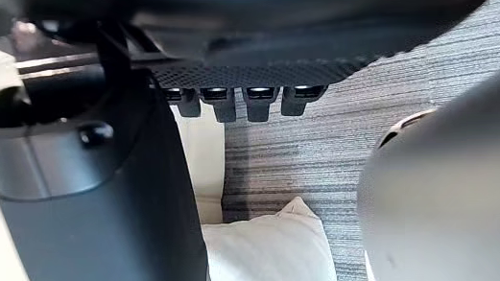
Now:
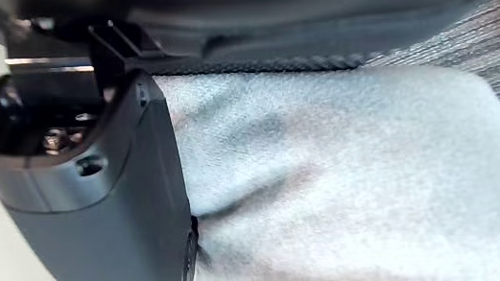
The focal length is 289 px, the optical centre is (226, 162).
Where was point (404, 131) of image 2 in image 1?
[266, 258]
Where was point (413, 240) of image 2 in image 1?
out of view
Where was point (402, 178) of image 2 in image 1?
[263, 270]
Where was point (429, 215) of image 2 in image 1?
out of view
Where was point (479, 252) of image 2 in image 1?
out of view
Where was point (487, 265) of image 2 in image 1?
out of view
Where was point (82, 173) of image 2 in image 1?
on the gripper
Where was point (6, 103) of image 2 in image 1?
on the gripper
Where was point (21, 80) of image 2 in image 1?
on the gripper
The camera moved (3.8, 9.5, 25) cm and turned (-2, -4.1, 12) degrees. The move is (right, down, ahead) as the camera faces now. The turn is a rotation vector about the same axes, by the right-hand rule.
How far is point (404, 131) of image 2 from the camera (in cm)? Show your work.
In image 1: (266, 258)
Lens distortion: small
Corrected for the turn = (266, 258) rotated by (2, 4.1, -12) degrees = (305, 236)
Shift in y = 236 - 131 = 105 px
Pixels from centre = 236 - 162 = 74 px
Depth = (focal length * move down - pixels from centre * move ahead) / shift = (289 * 9.5 - 74 * 25) / 105 = (2745.5 - 1850) / 105 = 895.5 / 105 = 8.5 cm
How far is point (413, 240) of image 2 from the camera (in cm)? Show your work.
In image 1: out of view, so can't triangulate
Depth: about 7.1 cm
